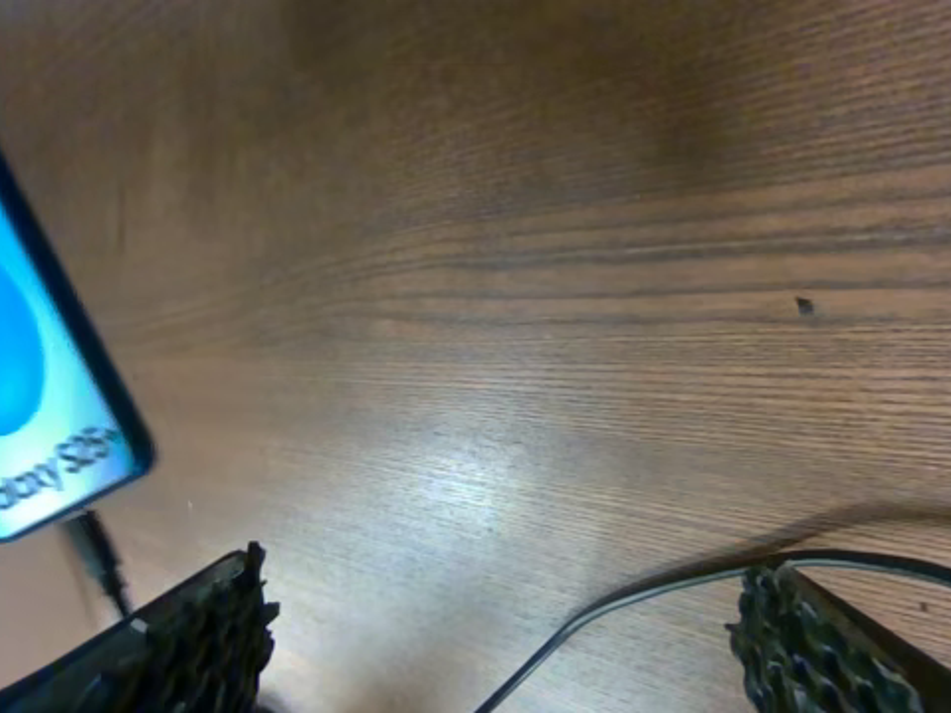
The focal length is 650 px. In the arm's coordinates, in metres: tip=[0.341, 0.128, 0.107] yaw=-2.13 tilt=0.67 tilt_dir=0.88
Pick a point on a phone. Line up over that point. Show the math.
Phone: at (4, 373)
Where the gripper would land: (764, 369)
Gap right in the image ≈ -0.165 m
Gap up in the image ≈ -0.002 m
Image right, in the arm's axes = (cos(yaw), sin(yaw)) = (cos(-2.13), sin(-2.13)) = (-0.531, -0.848)
Image up, in the arm's axes = (-sin(yaw), cos(yaw)) = (0.848, -0.531)
Move = gap right × image right + gap up × image up = -0.165 × (-0.531, -0.848) + (-0.002) × (0.848, -0.531) = (0.086, 0.141) m
New position = tip + move = (0.341, 0.128) + (0.086, 0.141) = (0.427, 0.269) m
Length of the move = √(0.086² + 0.141²) = 0.165 m
Lined up already (within 0.02 m)? 0.165 ≥ 0.02, so no
